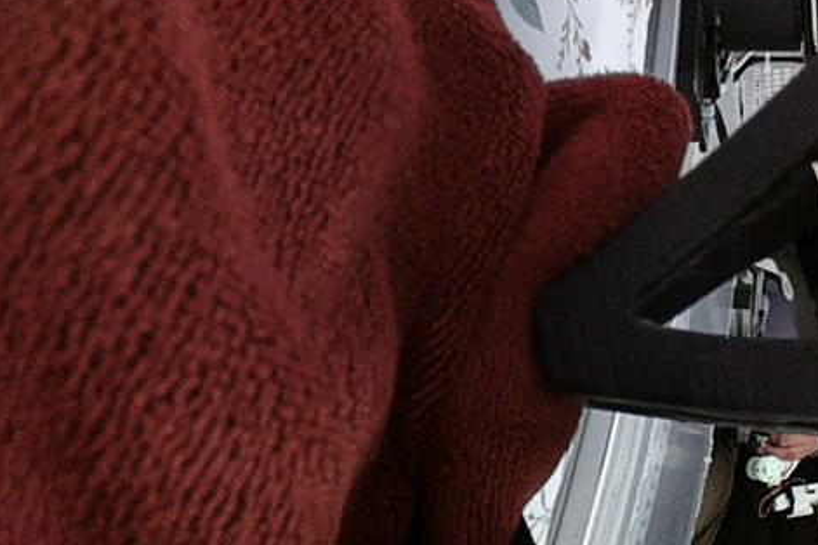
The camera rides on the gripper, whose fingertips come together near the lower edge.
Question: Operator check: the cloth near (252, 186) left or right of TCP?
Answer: For the cloth near (252, 186), it's left.

